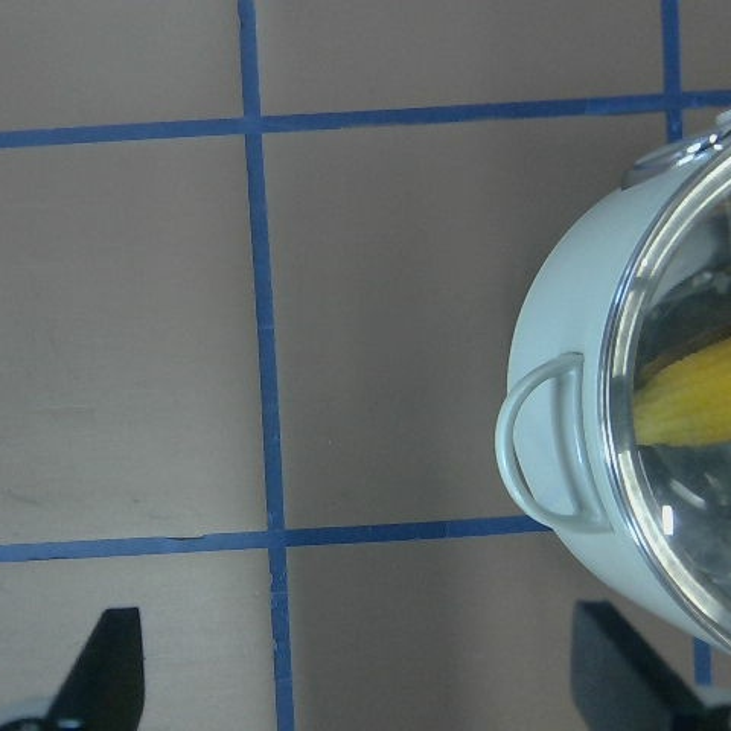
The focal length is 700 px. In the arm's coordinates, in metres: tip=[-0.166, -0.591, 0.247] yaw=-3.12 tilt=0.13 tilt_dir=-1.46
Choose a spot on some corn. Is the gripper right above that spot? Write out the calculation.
Corn: at (716, 395)
Spot straight below the gripper: (323, 478)
Error right in the image ~ 0.177 m
Error up in the image ~ 0.048 m
Image right, in the arm's axes = (cos(yaw), sin(yaw)) = (cos(-3.12), sin(-3.12)) = (-1.000, -0.022)
Image up, in the arm's axes = (-sin(yaw), cos(yaw)) = (0.022, -1.000)
Move = error right * image right + error up * image up = 0.177 * (-1.000, -0.022) + 0.048 * (0.022, -1.000) = (-0.176, -0.052) m
Goal = tip + move = (-0.166, -0.591) + (-0.176, -0.052) = (-0.342, -0.643) m
Length of the move = sqrt((-0.176)**2 + (-0.052)**2) = 0.184 m
Lined up (within 0.02 m)? 0.184 >= 0.02, so no
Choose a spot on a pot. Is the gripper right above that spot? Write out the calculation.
Pot: at (582, 453)
Spot straight below the gripper: (323, 478)
Error right in the image ~ 0.098 m
Error up in the image ~ 0.027 m
Image right, in the arm's axes = (cos(yaw), sin(yaw)) = (cos(-3.12), sin(-3.12)) = (-1.000, -0.022)
Image up, in the arm's axes = (-sin(yaw), cos(yaw)) = (0.022, -1.000)
Move = error right * image right + error up * image up = 0.098 * (-1.000, -0.022) + 0.027 * (0.022, -1.000) = (-0.097, -0.029) m
Goal = tip + move = (-0.166, -0.591) + (-0.097, -0.029) = (-0.263, -0.620) m
Length of the move = sqrt((-0.097)**2 + (-0.029)**2) = 0.101 m
Lined up (within 0.02 m)? 0.101 >= 0.02, so no
